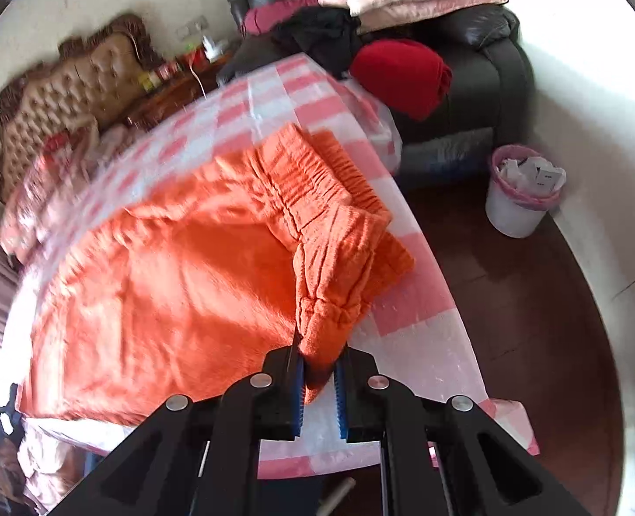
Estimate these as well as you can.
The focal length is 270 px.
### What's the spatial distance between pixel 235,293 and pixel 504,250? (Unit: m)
I'd say 0.849 m.

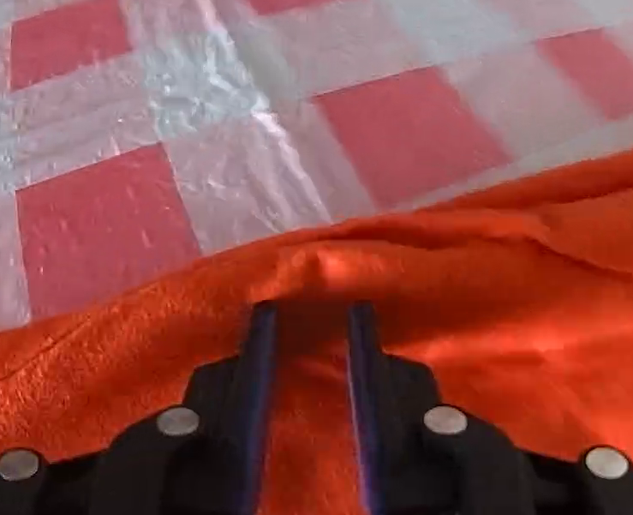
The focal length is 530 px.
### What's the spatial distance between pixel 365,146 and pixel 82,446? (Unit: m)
I'd say 0.130 m.

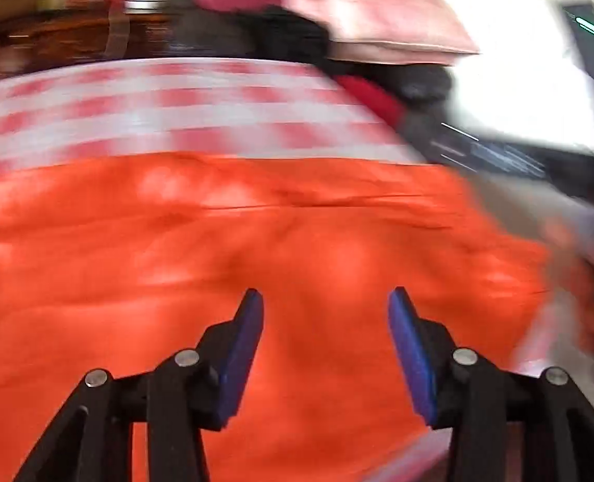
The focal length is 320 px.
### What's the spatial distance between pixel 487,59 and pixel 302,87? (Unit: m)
I'd say 0.791 m.

